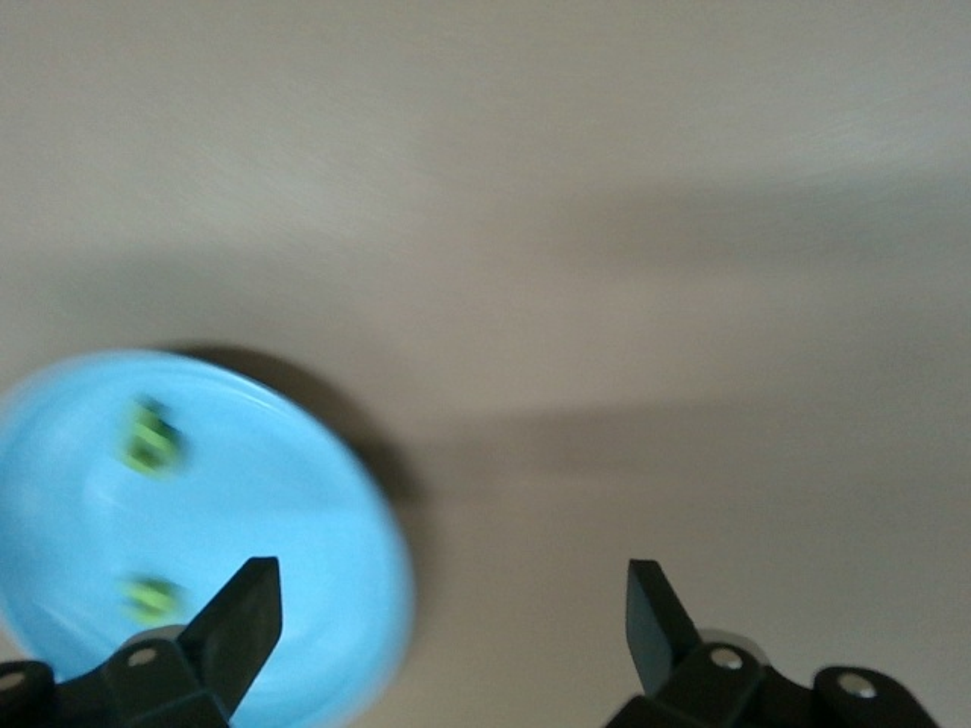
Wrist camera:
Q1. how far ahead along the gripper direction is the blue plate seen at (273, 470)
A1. Close to 0.102m.

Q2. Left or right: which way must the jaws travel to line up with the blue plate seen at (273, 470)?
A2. Left for the blue plate seen at (273, 470).

